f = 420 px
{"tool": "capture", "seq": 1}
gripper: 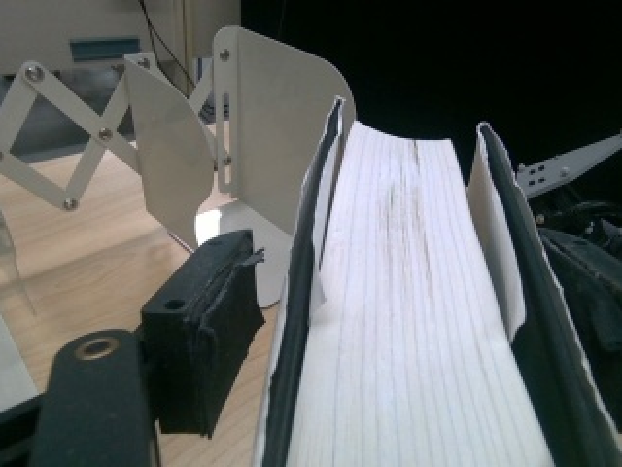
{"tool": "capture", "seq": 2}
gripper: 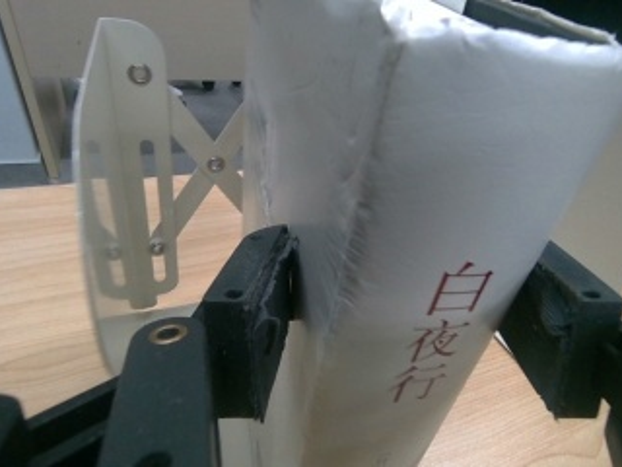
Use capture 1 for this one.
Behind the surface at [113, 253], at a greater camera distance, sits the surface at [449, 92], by 69 cm.
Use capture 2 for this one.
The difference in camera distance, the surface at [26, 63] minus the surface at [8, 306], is 97 cm.
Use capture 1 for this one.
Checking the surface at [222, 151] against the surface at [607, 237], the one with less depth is the surface at [607, 237].
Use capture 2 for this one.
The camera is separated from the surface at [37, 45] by 123 cm.
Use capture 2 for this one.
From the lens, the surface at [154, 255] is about 26 cm away.
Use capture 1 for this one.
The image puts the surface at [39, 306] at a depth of 32 cm.
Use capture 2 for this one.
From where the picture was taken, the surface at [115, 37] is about 18 cm away.
